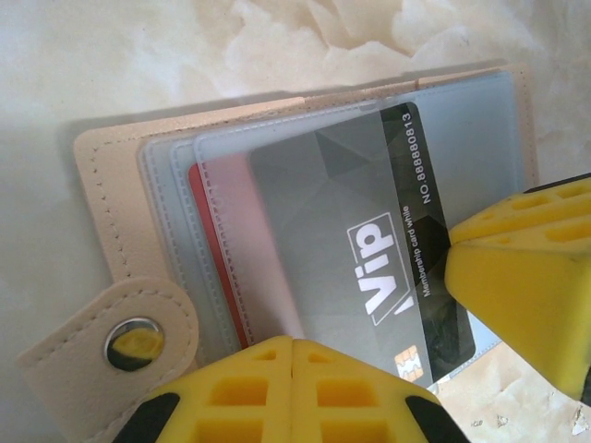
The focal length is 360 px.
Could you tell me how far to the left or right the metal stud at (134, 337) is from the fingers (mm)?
36 left

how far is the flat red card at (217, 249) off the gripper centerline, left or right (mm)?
18 left

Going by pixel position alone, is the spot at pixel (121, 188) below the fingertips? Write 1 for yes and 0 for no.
0

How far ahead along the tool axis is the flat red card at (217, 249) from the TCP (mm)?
6

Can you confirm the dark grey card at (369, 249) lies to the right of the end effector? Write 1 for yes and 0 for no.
1

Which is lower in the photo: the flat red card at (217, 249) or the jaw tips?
the jaw tips

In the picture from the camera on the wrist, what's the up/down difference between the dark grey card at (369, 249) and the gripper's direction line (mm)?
21 up

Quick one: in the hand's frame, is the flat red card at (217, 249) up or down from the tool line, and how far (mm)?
29 up

